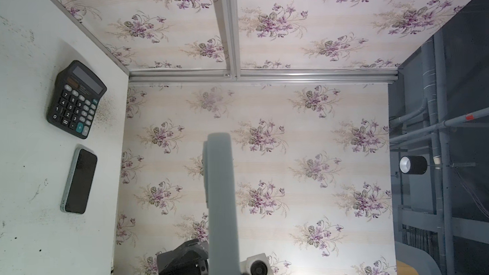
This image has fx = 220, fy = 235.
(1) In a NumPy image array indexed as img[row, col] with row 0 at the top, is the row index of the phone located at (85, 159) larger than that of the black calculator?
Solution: yes
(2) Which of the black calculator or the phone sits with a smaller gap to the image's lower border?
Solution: the phone
